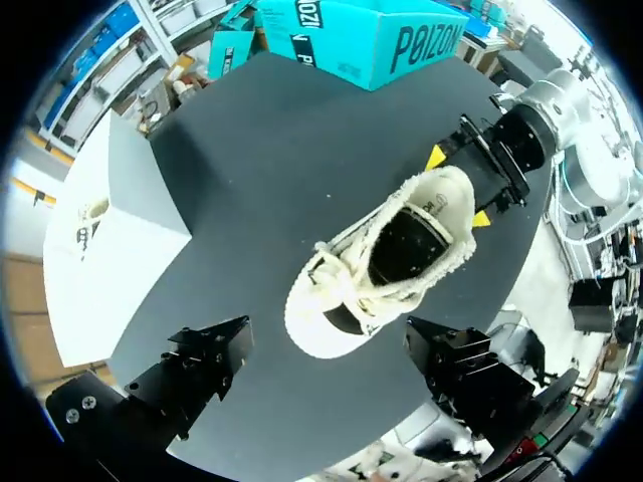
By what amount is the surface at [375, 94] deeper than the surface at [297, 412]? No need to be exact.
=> The gap is 72 mm.
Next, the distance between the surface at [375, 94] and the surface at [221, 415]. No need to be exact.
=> It comes to 556 mm.
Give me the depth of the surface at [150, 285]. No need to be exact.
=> Approximately 226 mm.
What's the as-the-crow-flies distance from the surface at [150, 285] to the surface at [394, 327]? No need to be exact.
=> Approximately 343 mm.
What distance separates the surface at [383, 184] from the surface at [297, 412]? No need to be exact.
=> It's about 311 mm.
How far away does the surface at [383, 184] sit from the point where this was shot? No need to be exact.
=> It's roughly 252 mm from the lens.
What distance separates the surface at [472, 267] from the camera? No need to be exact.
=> The depth is 234 mm.
